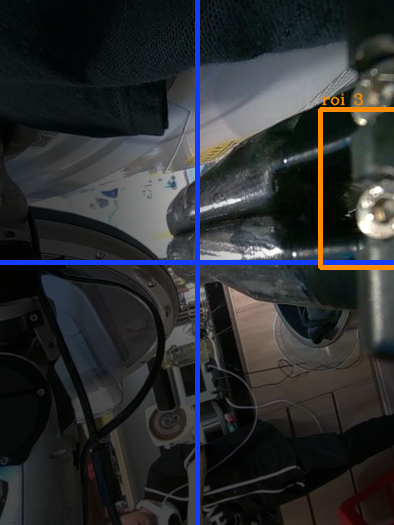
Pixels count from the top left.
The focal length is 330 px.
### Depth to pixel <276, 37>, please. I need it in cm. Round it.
~9 centimeters.

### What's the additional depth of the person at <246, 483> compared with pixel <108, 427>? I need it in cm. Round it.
~84 centimeters.

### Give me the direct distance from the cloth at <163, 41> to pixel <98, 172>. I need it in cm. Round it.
~23 centimeters.

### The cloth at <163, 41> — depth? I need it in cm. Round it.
~10 centimeters.

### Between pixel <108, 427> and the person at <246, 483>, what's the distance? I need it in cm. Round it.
~107 centimeters.

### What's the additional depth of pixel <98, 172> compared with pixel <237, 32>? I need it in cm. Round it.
~23 centimeters.

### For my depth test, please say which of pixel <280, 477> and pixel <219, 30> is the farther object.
Pixel <280, 477>.

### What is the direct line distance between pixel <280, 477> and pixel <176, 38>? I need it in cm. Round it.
~129 centimeters.

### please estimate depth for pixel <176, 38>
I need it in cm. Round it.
~9 centimeters.

